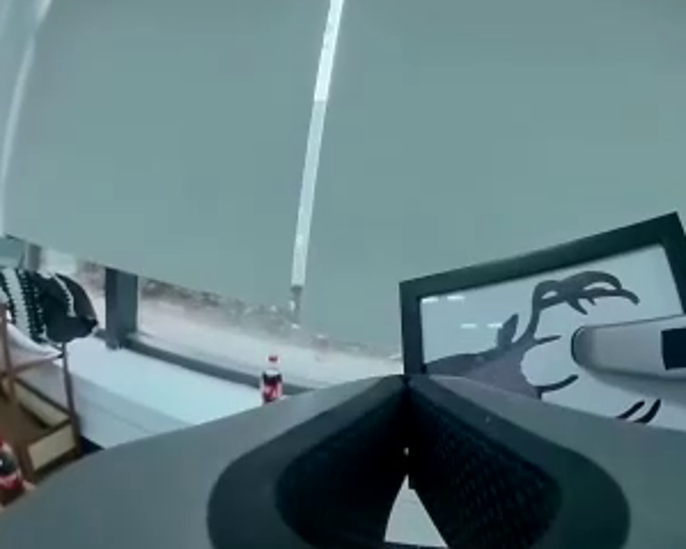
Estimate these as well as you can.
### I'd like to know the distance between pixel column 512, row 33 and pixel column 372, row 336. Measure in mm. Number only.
1149

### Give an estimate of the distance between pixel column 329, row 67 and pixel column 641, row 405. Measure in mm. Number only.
1231

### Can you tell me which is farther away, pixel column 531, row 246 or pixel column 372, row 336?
pixel column 372, row 336

